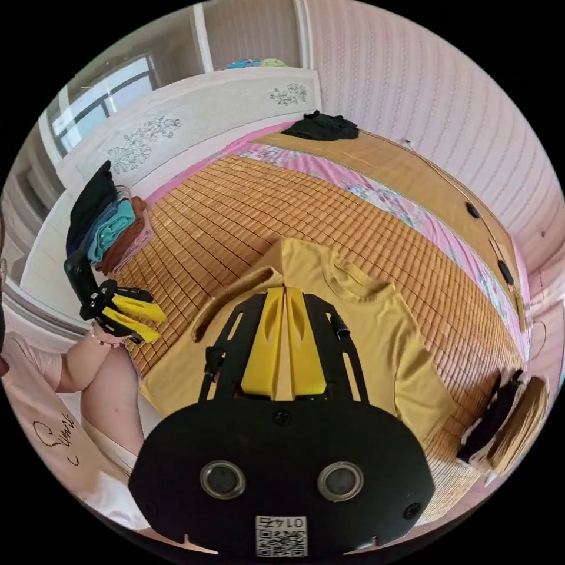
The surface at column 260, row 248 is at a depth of 38.3 cm.
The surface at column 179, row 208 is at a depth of 49.5 cm.
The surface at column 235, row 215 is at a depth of 44.0 cm.
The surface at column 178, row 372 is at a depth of 27.7 cm.
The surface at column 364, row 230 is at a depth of 39.2 cm.
